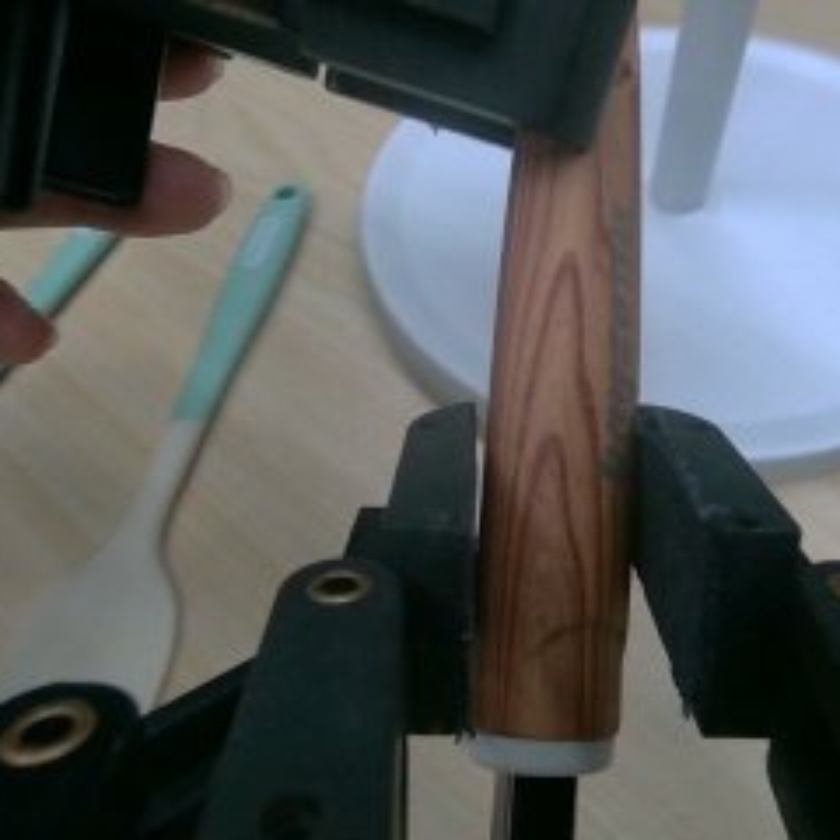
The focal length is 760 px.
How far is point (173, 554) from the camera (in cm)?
19.4
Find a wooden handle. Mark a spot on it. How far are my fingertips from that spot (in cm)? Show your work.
Where the fingertips would meet: pixel (552, 463), depth ≈ 11.2 cm
Wooden handle: pixel (561, 393), depth ≈ 8.7 cm
Forward = object depth − fingertip depth = 8.7 − 11.2 = -2.5 cm
Right of the fingertips ≈ -0.1 cm
Down from the fingertips ≈ -0.9 cm
Straight-line distance = √(forward² + right² + down²) = √((-2.5)² + (-0.1)² + (-0.9)²) = 2.7 cm
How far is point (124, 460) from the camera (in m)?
0.212
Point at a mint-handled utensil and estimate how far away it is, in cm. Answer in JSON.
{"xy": [99, 631], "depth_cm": 18.3}
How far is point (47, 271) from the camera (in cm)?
25.0
